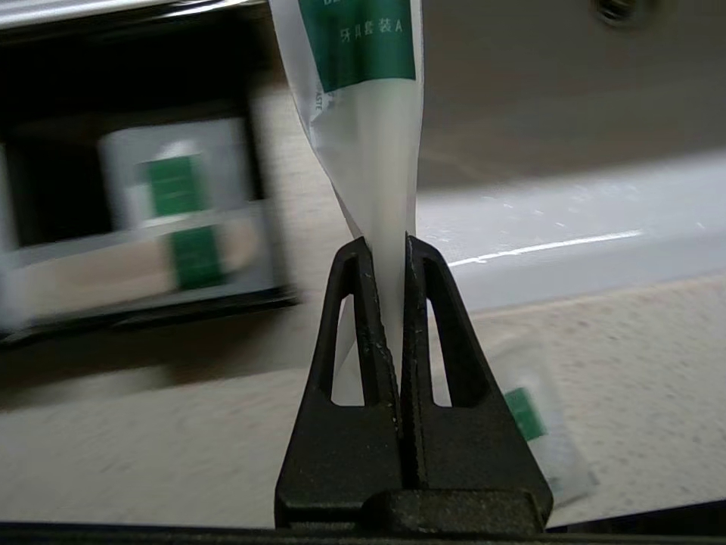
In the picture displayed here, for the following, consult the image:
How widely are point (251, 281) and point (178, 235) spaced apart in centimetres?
4.2

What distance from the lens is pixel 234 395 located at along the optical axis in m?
0.272

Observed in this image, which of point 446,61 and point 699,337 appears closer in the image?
point 699,337

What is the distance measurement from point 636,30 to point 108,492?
499 millimetres

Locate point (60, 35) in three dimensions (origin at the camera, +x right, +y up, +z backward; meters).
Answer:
(-0.128, 0.100, -0.203)

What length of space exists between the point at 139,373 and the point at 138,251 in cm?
7.7

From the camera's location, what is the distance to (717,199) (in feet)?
1.296

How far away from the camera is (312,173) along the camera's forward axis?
274mm

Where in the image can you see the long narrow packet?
[370,144]

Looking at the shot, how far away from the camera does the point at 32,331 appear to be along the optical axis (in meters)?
0.235

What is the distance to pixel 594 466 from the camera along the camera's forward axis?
280mm

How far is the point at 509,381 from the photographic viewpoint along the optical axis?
10.53 inches

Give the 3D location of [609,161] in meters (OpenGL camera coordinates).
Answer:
(0.200, 0.090, -0.406)

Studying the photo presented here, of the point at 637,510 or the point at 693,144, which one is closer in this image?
the point at 637,510

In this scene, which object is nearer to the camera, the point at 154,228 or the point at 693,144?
the point at 154,228

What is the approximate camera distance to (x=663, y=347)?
0.279 metres

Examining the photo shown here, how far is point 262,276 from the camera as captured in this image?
23.0cm

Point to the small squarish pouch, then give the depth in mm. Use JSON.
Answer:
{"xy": [542, 434], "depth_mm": 268}

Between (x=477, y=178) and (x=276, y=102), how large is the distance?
0.190 meters
